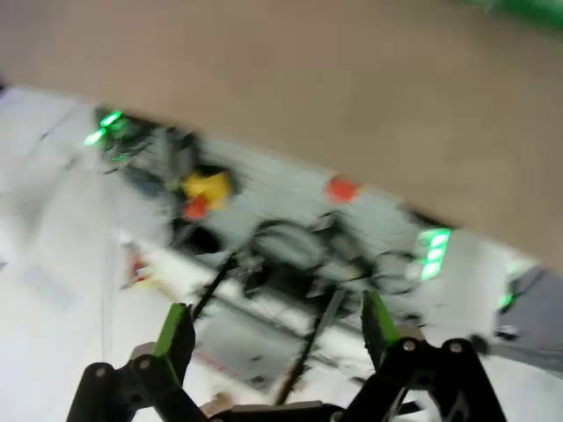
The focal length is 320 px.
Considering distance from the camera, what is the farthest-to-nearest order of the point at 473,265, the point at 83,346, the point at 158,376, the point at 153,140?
the point at 83,346 → the point at 153,140 → the point at 473,265 → the point at 158,376

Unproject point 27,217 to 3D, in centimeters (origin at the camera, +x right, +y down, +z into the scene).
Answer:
(-48.8, 0.2, 47.0)

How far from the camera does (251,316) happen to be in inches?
37.57

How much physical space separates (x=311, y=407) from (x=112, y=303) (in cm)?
267.9

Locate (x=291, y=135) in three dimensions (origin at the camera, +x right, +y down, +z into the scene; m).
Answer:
(0.009, -0.071, 0.274)

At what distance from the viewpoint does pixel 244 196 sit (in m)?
0.653

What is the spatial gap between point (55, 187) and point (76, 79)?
0.968 ft

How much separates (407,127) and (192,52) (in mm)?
188

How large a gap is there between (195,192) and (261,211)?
146 mm

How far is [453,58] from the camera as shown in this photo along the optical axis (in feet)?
0.509

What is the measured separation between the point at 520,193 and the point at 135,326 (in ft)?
8.504

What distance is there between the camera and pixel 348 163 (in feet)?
0.882

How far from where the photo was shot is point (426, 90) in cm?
18.2

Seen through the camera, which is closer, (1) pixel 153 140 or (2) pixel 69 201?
(1) pixel 153 140

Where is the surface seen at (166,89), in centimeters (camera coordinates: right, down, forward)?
(-11.8, -13.1, 29.2)

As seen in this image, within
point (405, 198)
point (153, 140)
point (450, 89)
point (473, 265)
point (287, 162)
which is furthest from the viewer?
point (153, 140)

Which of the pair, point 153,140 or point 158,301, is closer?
point 153,140

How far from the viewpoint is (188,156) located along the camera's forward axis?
58.8 cm

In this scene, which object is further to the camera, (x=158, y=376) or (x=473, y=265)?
(x=473, y=265)

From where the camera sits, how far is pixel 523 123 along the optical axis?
0.159 meters

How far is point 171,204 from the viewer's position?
31.57 inches

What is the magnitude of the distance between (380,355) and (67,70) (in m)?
0.480

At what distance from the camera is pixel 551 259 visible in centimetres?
22.8
